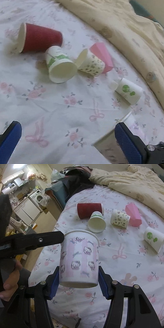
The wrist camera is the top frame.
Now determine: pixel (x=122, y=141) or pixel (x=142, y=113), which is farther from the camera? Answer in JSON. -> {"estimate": "pixel (x=142, y=113)"}
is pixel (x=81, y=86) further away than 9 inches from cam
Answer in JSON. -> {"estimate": true}
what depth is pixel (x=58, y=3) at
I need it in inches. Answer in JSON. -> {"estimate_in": 22.3}
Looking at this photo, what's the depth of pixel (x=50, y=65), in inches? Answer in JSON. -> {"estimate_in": 10.4}
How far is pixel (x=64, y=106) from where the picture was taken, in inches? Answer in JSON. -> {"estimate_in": 10.8}
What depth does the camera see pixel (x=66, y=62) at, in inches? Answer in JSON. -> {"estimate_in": 10.2}
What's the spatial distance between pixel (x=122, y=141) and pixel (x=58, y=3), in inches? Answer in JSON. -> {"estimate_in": 28.3}
